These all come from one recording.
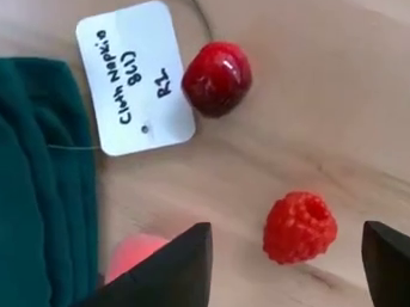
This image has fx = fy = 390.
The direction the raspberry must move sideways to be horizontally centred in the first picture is left.
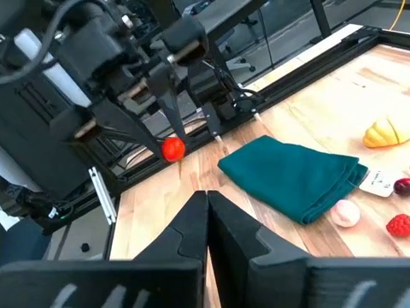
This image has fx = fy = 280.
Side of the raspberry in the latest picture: right.
